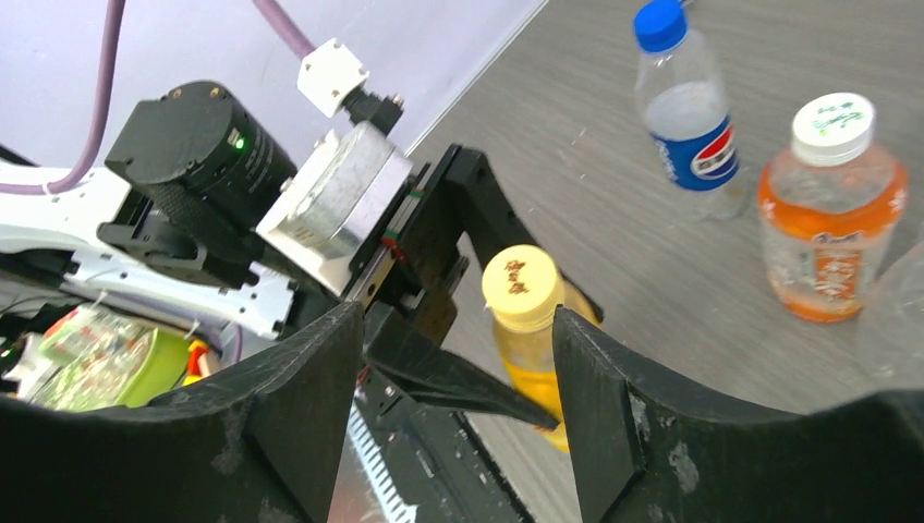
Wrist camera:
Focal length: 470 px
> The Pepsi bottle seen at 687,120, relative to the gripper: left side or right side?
right
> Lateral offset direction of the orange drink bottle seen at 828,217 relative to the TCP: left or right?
right
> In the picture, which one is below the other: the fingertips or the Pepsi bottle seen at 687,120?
the fingertips
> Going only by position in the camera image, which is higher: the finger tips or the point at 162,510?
the finger tips
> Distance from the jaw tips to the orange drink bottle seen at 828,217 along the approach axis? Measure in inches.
3.7 in
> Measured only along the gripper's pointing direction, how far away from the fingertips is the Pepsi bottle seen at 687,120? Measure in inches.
8.4 in
